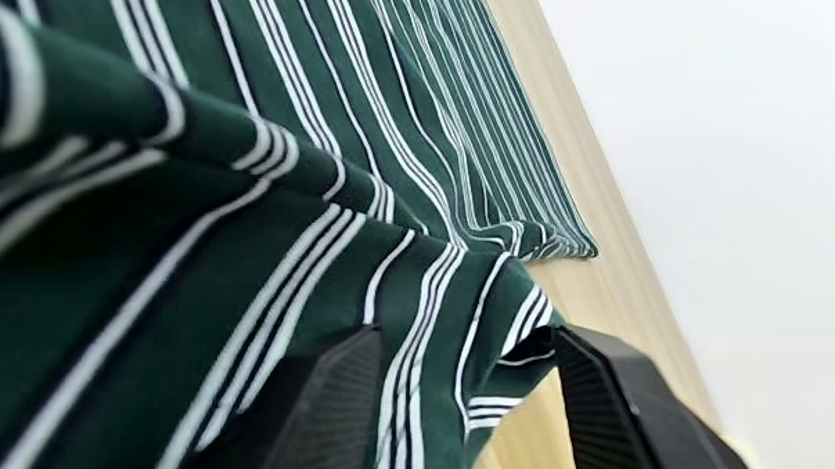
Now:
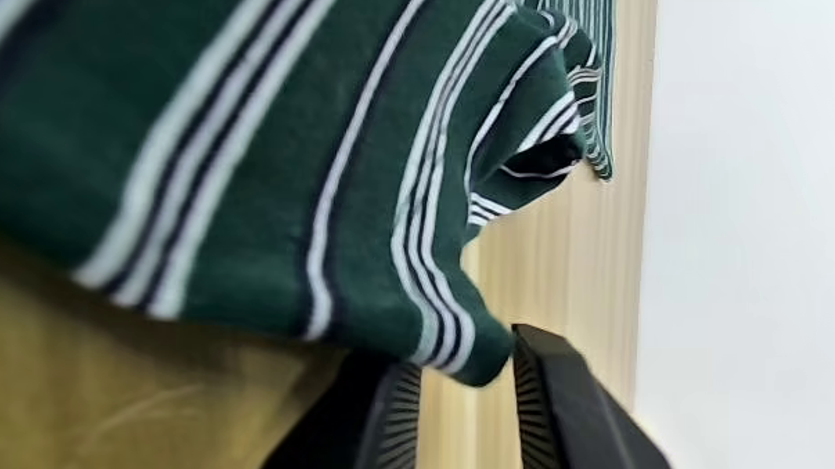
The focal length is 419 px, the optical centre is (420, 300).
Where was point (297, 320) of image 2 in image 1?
out of view
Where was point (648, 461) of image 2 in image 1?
on the gripper
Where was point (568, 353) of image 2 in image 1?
on the gripper
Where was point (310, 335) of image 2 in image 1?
out of view
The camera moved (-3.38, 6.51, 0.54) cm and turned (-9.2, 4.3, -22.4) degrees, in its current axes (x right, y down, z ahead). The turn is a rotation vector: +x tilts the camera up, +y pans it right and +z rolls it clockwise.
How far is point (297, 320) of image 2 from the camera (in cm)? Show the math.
In image 1: out of view, so can't triangulate
Estimated depth: about 7.1 cm
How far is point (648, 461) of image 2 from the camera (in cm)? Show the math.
In image 1: it moves with the camera, so can't triangulate
Estimated depth: about 6.2 cm
